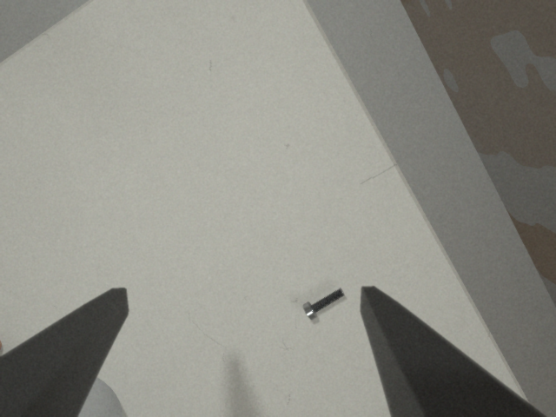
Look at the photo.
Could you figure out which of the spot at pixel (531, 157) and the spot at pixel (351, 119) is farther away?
spot at pixel (531, 157)
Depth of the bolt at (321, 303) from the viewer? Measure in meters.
0.241
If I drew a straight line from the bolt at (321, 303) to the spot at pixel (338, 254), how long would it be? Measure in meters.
0.027
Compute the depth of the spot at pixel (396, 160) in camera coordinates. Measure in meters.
1.068
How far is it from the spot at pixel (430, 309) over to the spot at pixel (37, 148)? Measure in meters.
0.218
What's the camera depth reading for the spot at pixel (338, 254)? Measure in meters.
0.241
